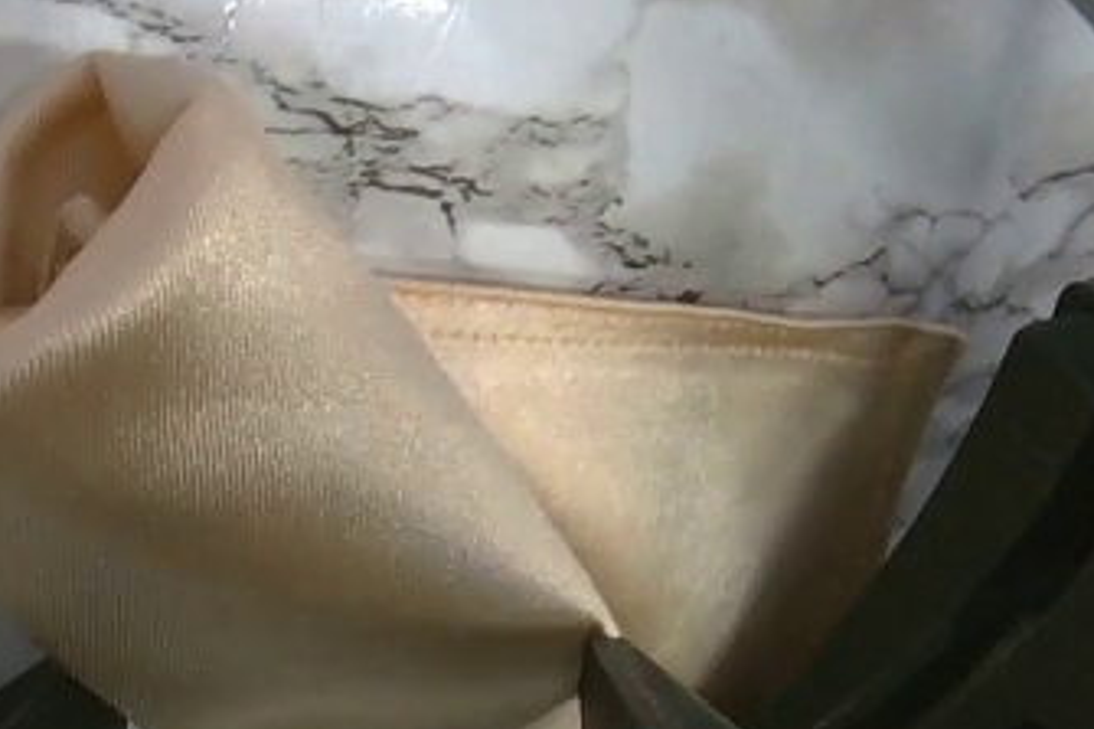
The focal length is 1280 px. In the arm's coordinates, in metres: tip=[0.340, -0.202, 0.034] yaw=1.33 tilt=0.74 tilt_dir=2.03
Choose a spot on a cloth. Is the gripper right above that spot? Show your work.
Cloth: at (318, 508)
Where the gripper would land: (349, 667)
Gap right in the picture ≈ -0.011 m
Gap up in the picture ≈ 0.028 m
Picture right, in the arm's axes = (cos(yaw), sin(yaw)) = (cos(1.33), sin(1.33)) = (0.238, 0.971)
Picture up, in the arm's axes = (-sin(yaw), cos(yaw)) = (-0.971, 0.238)
Move = gap right · picture right + gap up · picture up = -0.011 · (0.238, 0.971) + 0.028 · (-0.971, 0.238) = (-0.030, -0.004) m
Target = tip + move = (0.340, -0.202) + (-0.030, -0.004) = (0.310, -0.206) m
Distance to move = √((-0.030)² + (-0.004)²) = 0.030 m
Lined up (within 0.02 m)? 0.030 ≥ 0.02, so no
